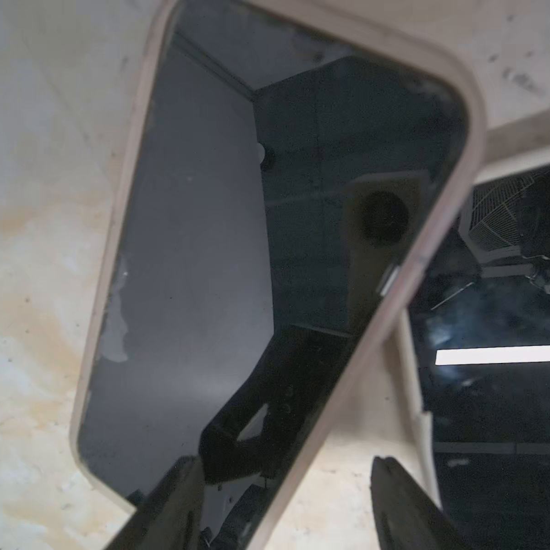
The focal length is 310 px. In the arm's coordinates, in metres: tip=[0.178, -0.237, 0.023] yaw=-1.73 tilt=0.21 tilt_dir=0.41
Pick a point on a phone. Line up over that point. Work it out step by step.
Phone: pixel (207, 384)
Spot straight below the gripper: (277, 454)
Error right in the image ≈ -0.023 m
Error up in the image ≈ 0.020 m
Image right, in the arm's axes = (cos(yaw), sin(yaw)) = (cos(-1.73), sin(-1.73)) = (-0.159, -0.987)
Image up, in the arm's axes = (-sin(yaw), cos(yaw)) = (0.987, -0.159)
Move = error right · image right + error up · image up = -0.023 · (-0.159, -0.987) + 0.020 · (0.987, -0.159) = (0.023, 0.020) m
Goal = tip + move = (0.178, -0.237) + (0.023, 0.020) = (0.201, -0.217) m
Length of the move = √(0.023² + 0.020²) = 0.030 m
Lined up before the move (within 0.02 m)? 0.030 ≥ 0.02, so no
